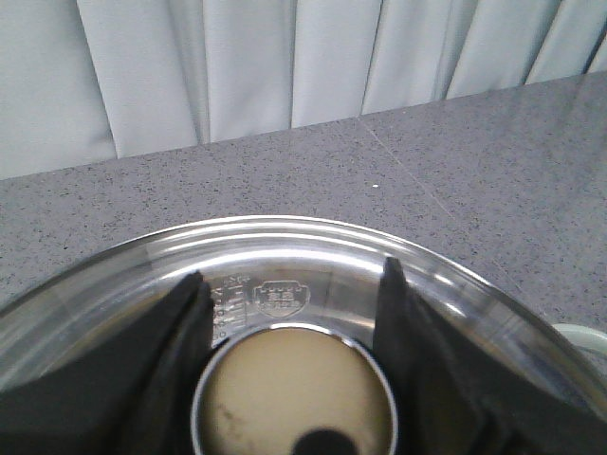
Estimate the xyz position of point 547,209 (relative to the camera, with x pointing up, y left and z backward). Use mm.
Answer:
(-2, -234, -451)

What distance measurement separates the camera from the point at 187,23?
414 mm

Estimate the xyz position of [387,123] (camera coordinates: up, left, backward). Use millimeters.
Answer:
(99, -99, -556)

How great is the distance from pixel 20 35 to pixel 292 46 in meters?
0.242

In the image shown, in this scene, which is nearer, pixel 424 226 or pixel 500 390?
pixel 500 390

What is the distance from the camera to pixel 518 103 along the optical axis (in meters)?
0.612

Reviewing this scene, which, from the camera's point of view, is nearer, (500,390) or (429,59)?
(500,390)

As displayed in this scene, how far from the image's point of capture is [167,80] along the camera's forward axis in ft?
1.423

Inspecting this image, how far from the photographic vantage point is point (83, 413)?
0.205 ft

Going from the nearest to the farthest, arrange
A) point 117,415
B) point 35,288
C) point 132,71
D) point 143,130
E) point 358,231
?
point 117,415
point 35,288
point 358,231
point 132,71
point 143,130

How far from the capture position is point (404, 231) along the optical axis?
415 mm

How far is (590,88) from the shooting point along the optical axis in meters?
0.659

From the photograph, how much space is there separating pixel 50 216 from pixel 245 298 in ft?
0.914

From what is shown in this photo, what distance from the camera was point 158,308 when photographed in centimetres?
9.5

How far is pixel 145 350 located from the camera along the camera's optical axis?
0.080 metres

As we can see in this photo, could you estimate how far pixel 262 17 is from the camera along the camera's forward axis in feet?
1.448

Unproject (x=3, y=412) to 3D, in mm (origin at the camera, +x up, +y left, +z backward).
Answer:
(-27, 39, -61)

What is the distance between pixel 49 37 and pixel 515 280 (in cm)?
42.1

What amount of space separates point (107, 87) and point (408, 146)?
31.1 cm

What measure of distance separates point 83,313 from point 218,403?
0.341 feet

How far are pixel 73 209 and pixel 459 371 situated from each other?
0.403 metres

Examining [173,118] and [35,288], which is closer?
[35,288]

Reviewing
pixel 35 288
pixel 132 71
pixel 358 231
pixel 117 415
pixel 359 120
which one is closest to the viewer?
pixel 117 415
